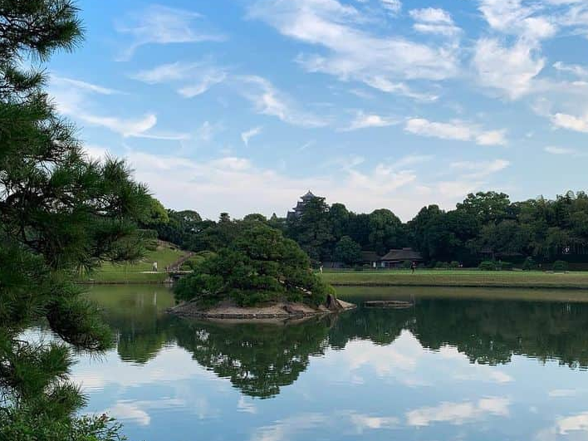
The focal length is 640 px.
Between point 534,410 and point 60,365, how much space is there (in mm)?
8188

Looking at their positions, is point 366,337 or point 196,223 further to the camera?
point 196,223

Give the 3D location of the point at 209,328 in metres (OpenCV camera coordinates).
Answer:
(-2.89, 3.72, 21.89)

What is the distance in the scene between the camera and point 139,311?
27.4 metres

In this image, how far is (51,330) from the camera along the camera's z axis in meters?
4.84

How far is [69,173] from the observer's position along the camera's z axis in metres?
3.56

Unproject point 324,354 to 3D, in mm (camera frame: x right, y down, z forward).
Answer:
(788, 3462, 16361)

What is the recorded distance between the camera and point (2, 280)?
3238 millimetres

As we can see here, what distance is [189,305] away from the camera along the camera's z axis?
89.6ft

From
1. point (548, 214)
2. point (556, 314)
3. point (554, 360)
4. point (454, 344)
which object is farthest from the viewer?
point (548, 214)

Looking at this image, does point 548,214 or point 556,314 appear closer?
point 556,314

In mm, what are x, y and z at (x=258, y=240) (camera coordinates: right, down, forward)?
(-1484, 856, 27028)

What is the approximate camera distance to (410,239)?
2643 inches

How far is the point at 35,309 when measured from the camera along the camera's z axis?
12.2 feet

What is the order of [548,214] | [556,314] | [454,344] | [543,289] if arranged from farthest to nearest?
1. [548,214]
2. [543,289]
3. [556,314]
4. [454,344]

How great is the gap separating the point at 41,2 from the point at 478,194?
216 ft

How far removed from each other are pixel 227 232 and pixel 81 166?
6396 cm

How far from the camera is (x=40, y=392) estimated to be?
165 inches

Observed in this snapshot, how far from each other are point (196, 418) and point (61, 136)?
691 cm

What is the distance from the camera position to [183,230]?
76620 millimetres

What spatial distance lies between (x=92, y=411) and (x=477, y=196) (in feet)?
199

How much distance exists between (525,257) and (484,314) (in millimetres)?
36574

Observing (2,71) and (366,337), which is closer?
(2,71)
